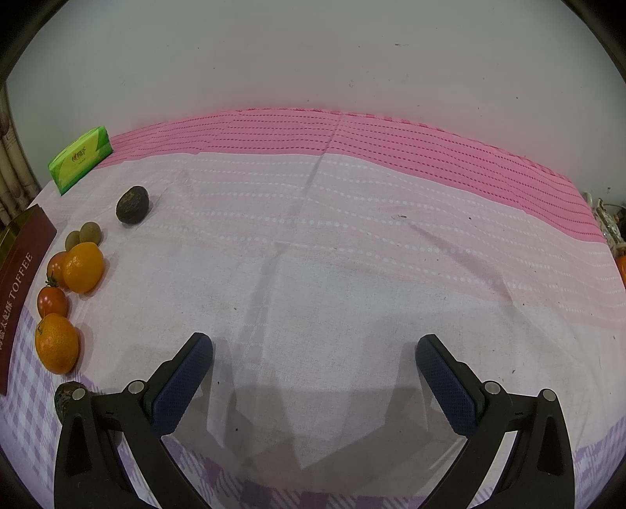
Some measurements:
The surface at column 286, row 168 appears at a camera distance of 203 mm.
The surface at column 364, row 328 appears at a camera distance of 116 mm.
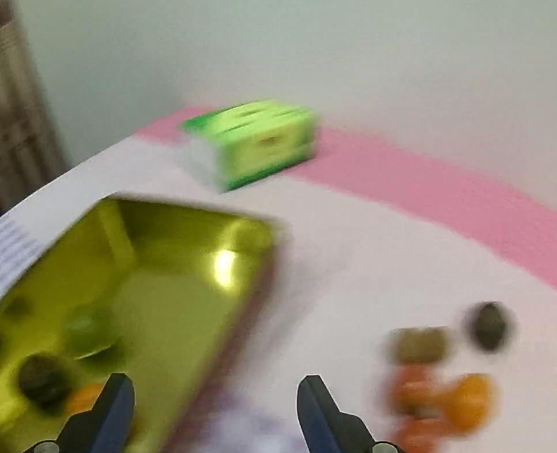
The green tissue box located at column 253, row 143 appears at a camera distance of 380 mm.
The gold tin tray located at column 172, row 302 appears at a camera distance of 262 mm.
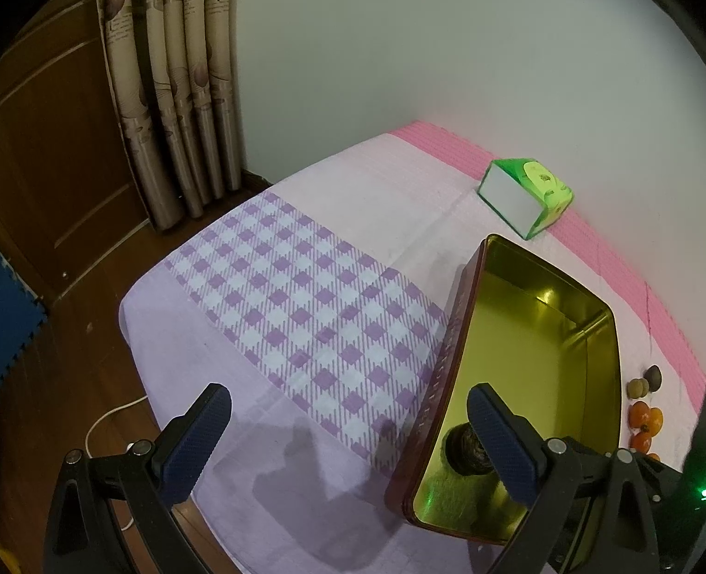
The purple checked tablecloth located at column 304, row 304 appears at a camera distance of 224 mm.
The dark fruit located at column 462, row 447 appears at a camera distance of 158 mm.
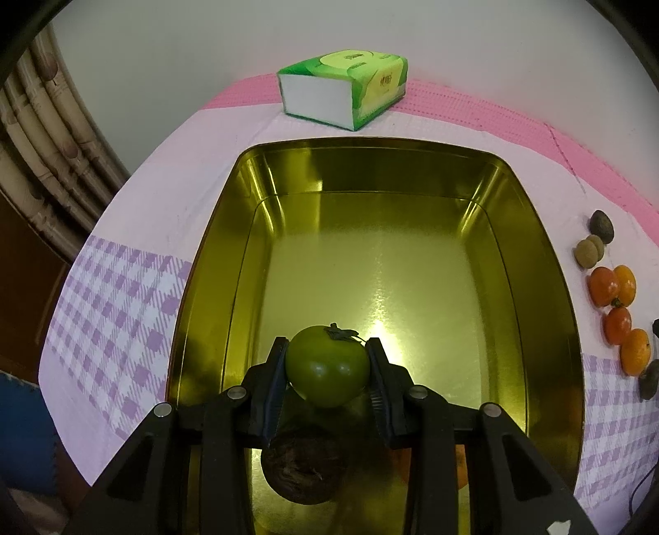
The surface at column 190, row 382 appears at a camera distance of 90 mm.
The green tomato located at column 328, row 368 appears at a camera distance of 93 mm.
